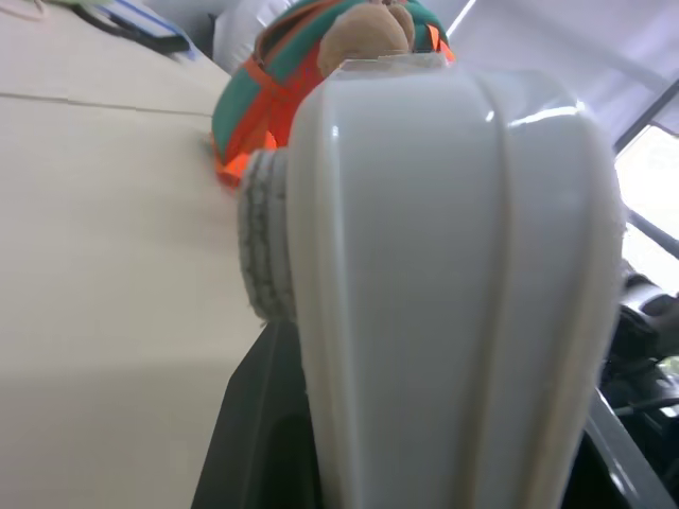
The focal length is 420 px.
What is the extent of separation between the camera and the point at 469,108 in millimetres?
56

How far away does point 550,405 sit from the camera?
2.25 inches

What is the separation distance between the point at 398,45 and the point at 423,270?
1.091 feet

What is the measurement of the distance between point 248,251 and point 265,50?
0.390 m

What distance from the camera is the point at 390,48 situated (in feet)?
1.096

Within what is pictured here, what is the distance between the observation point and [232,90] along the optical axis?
41.0 cm

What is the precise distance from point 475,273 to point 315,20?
1.237 ft

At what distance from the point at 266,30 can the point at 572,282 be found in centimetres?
42.1

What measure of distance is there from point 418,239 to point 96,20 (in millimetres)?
651

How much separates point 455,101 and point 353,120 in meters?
0.014

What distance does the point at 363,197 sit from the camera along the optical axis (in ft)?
0.175

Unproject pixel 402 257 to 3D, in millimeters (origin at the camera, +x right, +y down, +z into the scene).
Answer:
(8, 0, 54)

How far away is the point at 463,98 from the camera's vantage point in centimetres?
5.7

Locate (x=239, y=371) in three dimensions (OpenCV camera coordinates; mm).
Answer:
(-16, 19, 67)

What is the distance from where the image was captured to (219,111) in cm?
41.9

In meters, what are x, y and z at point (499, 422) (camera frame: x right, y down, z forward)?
(0.022, 0.023, 0.058)

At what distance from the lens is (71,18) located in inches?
19.44

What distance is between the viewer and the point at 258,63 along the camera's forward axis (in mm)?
395
